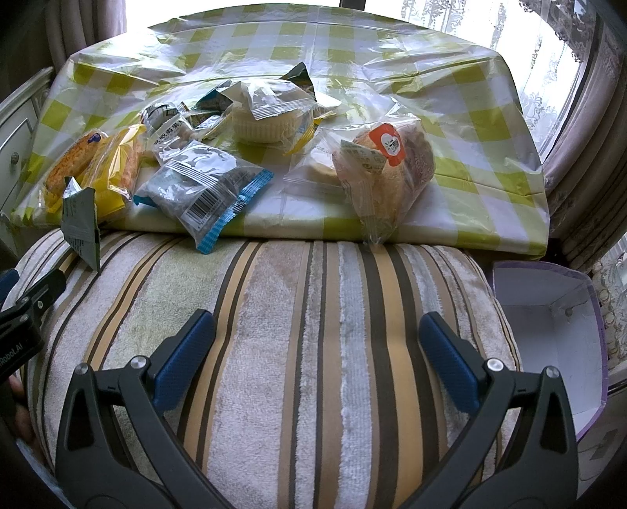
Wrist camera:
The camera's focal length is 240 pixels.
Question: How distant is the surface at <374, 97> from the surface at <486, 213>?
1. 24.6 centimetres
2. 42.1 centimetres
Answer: 1

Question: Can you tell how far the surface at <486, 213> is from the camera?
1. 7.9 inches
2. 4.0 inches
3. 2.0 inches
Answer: 1

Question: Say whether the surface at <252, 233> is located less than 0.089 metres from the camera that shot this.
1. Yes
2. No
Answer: 2

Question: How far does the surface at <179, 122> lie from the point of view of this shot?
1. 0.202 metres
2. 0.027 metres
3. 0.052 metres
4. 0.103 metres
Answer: 1

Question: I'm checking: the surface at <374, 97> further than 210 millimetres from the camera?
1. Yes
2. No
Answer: 1

